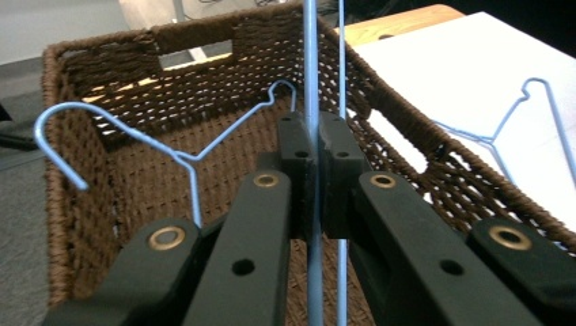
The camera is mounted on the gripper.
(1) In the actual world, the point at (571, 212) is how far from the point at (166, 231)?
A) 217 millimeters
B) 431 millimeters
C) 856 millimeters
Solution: B) 431 millimeters
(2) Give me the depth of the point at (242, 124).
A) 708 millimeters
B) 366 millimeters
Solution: B) 366 millimeters
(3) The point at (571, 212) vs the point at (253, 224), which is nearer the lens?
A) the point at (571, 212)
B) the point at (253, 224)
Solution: B) the point at (253, 224)
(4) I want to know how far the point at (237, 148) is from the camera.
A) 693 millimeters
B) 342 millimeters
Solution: B) 342 millimeters
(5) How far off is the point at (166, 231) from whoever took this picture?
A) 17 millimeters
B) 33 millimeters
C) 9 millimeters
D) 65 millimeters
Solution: D) 65 millimeters
